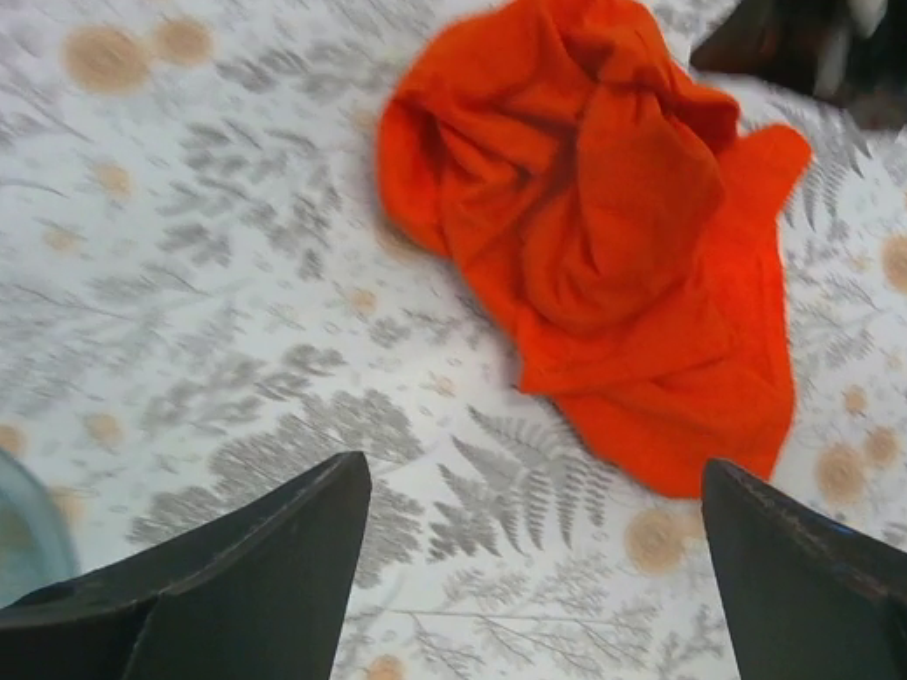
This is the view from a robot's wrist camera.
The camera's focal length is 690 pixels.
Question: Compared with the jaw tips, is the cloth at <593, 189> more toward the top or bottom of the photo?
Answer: The cloth at <593, 189> is closer to the top edge than the jaw tips.

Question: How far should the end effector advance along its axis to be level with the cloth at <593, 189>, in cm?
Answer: 23.3cm ahead.

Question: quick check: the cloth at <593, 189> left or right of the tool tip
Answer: Right for the cloth at <593, 189>.

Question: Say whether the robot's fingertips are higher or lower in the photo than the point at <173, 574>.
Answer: In the photo, the robot's fingertips appear higher than the point at <173, 574>.

